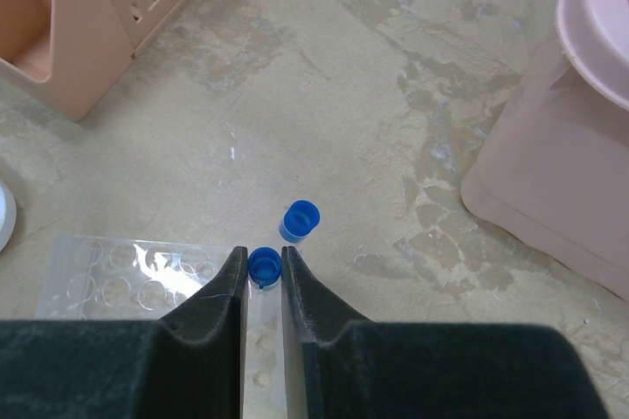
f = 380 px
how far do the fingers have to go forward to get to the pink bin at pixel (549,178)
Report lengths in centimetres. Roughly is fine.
3 centimetres

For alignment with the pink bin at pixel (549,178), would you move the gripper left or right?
right

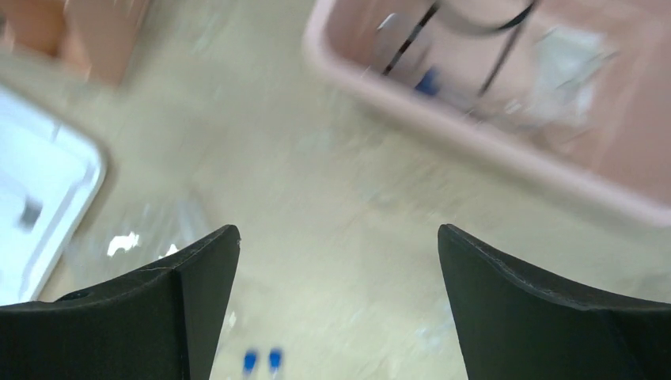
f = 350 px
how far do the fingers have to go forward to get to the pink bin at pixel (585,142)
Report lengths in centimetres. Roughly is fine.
17 centimetres

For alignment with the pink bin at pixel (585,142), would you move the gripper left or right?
right

